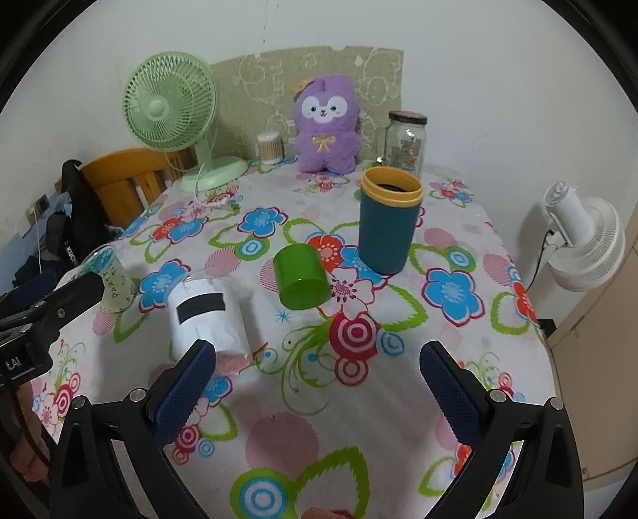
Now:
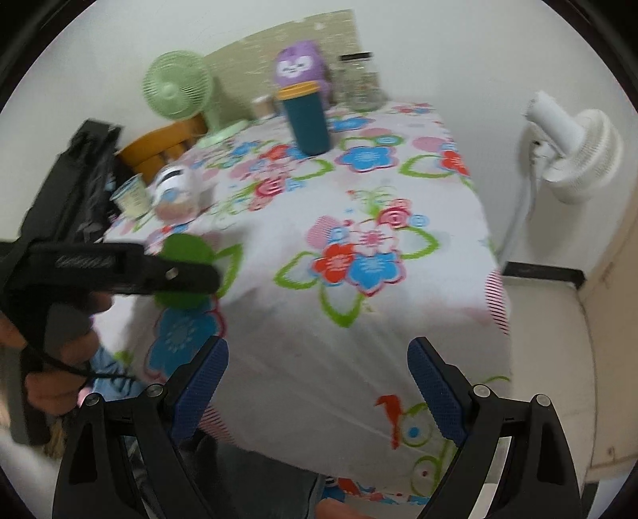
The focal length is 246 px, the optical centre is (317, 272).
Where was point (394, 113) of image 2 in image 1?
[439, 198]
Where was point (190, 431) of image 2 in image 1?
on the gripper
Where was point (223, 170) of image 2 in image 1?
[247, 263]
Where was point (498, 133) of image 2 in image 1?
[509, 210]
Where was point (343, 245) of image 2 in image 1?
hidden
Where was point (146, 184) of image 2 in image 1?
[108, 211]
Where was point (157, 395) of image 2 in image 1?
on the gripper
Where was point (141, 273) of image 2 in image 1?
on the gripper
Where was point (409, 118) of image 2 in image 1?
[460, 212]
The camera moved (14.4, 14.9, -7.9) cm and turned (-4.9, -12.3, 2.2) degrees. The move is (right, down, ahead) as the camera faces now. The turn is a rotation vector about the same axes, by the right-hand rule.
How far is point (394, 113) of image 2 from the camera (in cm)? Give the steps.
Same point in image 1: (439, 198)
Lens distortion: too large to triangulate
Depth by eye ≈ 41.6 cm
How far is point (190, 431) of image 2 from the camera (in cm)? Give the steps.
Same point in image 1: it moves with the camera, so can't triangulate
Depth by eye ≈ 6.5 cm
